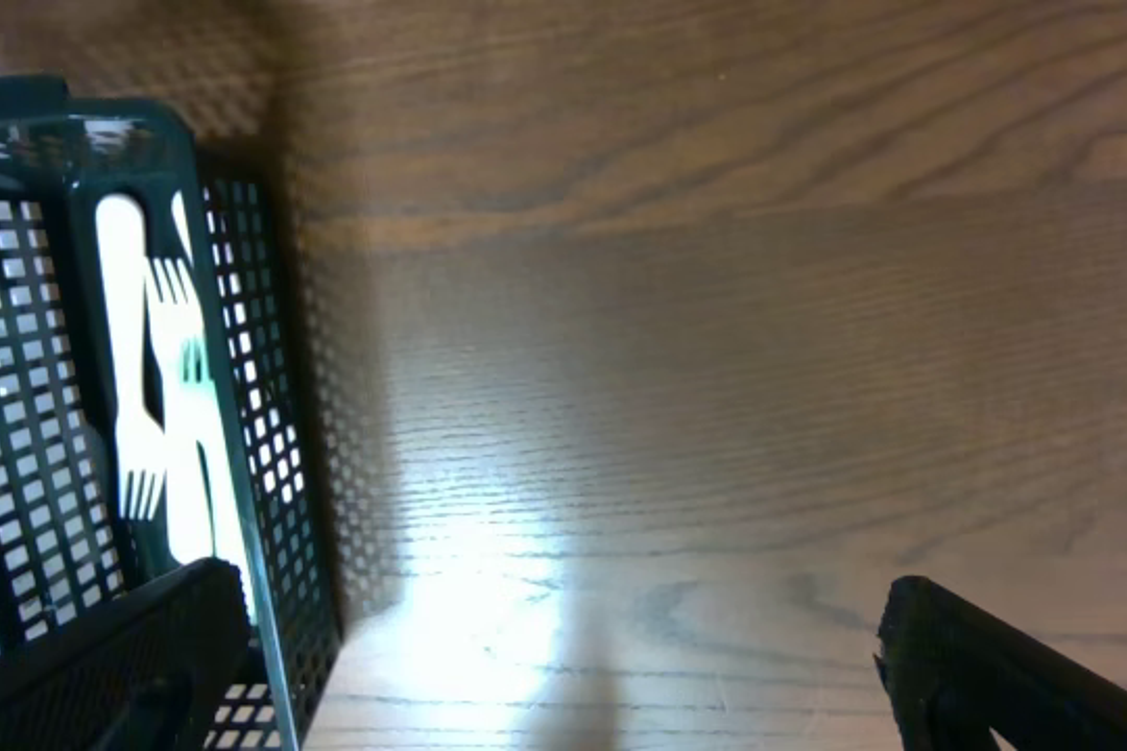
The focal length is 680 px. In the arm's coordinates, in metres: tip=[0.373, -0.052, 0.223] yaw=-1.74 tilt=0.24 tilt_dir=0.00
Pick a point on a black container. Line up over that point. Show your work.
Black container: at (13, 153)
Going straight down, the gripper lands at: (580, 353)
Error right in the picture ≈ -0.220 m
Error up in the picture ≈ 0.085 m
Picture right, in the arm's axes = (cos(yaw), sin(yaw)) = (cos(-1.74), sin(-1.74)) = (-0.168, -0.986)
Picture up, in the arm's axes = (-sin(yaw), cos(yaw)) = (0.986, -0.168)
Move = error right × picture right + error up × picture up = -0.220 × (-0.168, -0.986) + 0.085 × (0.986, -0.168) = (0.121, 0.203) m
New position = tip + move = (0.373, -0.052) + (0.121, 0.203) = (0.494, 0.151) m
Distance to move = √(0.121² + 0.203²) = 0.236 m
Lined up to begin with (within 0.02 m)? 0.236 ≥ 0.02, so no
